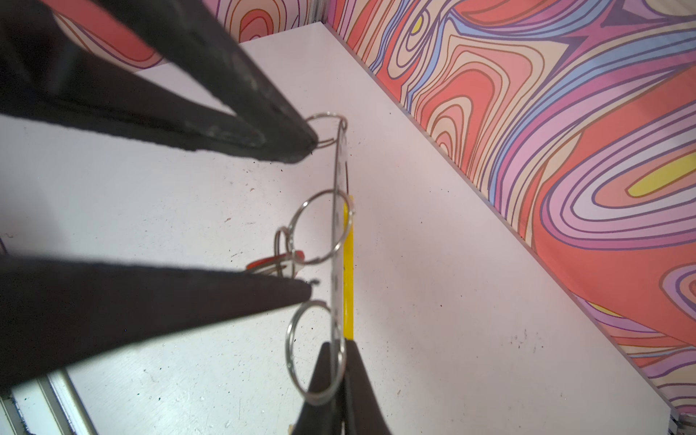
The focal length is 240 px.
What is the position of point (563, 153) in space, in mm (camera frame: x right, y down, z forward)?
(424, -111, 450)

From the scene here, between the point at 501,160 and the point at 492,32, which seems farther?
the point at 501,160

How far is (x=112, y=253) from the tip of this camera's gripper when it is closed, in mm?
388

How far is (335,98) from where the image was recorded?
563 millimetres

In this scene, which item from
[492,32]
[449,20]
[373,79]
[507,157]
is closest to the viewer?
[492,32]

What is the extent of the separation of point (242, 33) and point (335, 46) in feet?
0.749

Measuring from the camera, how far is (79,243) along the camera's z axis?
0.330 m

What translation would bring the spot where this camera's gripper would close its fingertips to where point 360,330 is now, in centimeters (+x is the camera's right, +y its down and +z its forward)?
(4.2, 11.7, 28.8)

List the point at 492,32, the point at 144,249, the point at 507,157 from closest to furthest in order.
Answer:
1. the point at 144,249
2. the point at 492,32
3. the point at 507,157

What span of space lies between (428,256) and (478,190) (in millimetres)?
247

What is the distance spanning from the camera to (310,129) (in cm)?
6.5

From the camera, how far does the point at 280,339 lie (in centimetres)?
34.8

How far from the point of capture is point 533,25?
40.1cm

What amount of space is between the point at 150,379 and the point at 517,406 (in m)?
0.548

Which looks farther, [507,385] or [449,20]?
[449,20]

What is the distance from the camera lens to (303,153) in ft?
0.229

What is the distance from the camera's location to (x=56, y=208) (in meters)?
0.338

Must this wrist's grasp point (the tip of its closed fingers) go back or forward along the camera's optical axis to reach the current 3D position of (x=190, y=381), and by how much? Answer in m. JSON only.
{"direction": "forward", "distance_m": 0.212}

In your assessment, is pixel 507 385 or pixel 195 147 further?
pixel 507 385

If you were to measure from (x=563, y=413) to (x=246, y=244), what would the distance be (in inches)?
23.73

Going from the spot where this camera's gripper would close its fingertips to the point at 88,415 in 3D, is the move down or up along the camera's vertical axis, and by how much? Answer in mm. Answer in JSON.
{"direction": "down", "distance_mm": 158}

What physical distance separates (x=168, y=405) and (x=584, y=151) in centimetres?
72.8

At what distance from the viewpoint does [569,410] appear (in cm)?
42.4

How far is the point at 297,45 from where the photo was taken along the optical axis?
23.55 inches

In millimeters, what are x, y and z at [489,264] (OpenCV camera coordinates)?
(317, 91, 498)

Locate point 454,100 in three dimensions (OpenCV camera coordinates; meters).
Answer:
(0.269, -0.243, 0.542)

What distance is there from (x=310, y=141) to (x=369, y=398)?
0.067 meters
